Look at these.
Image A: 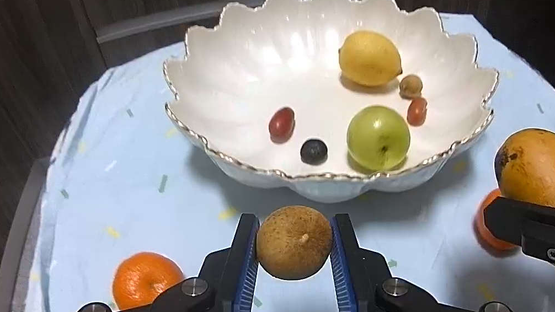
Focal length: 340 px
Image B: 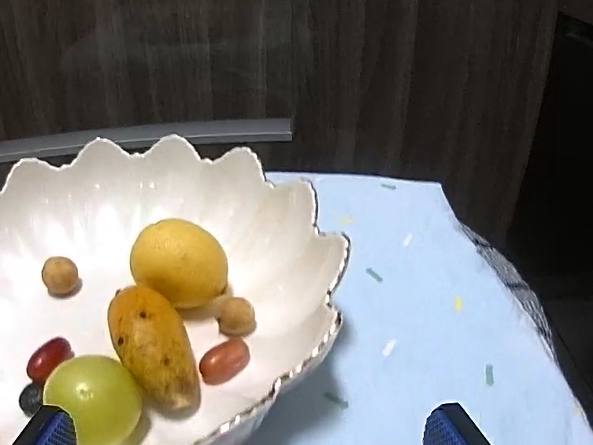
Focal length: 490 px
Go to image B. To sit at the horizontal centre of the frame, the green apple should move right.
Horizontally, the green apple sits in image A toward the right.
